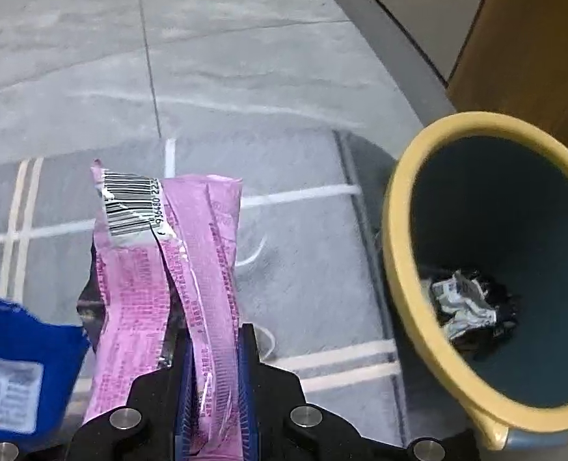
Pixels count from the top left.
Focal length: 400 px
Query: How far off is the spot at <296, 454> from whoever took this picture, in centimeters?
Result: 7 cm
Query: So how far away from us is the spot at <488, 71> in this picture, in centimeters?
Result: 45 cm
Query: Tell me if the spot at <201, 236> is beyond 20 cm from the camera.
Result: no
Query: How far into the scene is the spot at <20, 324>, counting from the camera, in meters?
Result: 0.13 m
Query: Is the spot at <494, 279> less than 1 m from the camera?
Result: yes
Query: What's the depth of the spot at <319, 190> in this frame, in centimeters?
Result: 29 cm
